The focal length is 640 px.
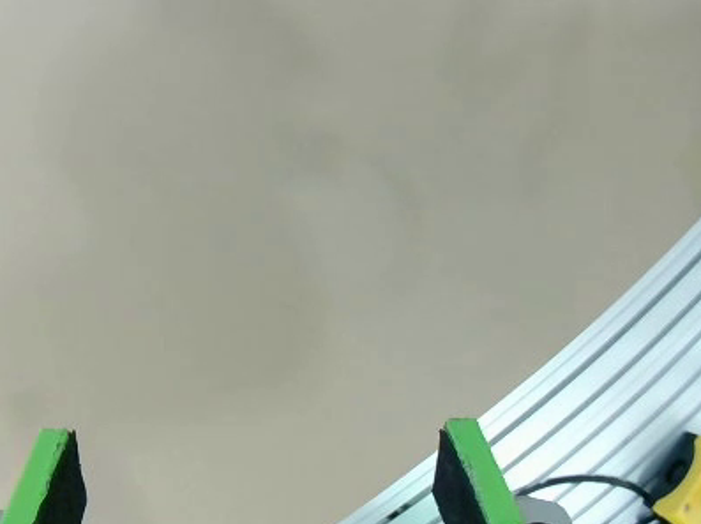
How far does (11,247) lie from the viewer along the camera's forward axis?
365 millimetres

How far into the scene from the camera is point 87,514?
0.38m

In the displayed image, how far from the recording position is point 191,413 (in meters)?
0.38

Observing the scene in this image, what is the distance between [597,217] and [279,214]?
0.19 meters

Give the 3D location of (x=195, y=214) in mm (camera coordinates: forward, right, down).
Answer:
(368, -91, -28)

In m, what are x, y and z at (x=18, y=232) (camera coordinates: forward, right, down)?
(0.364, -0.207, -0.019)

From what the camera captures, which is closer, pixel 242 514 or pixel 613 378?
pixel 242 514

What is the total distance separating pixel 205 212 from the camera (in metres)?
0.37

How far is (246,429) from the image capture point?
1.248 ft

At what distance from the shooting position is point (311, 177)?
0.37 meters

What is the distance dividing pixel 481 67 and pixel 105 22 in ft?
0.76

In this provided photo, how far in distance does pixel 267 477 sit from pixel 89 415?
12.0 centimetres

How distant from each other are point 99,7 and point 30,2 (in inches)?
1.96

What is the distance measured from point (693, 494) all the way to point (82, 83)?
22.49 inches

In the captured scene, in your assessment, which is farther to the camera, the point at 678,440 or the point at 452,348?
the point at 678,440

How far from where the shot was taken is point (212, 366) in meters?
0.38

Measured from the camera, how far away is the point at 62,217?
36.5 centimetres

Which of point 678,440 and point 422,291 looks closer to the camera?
point 422,291

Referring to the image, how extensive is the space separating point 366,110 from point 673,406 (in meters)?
0.40

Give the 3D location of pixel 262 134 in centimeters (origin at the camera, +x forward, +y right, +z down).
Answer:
(36.5, -5.0, -7.4)

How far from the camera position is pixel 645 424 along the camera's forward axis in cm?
53.4
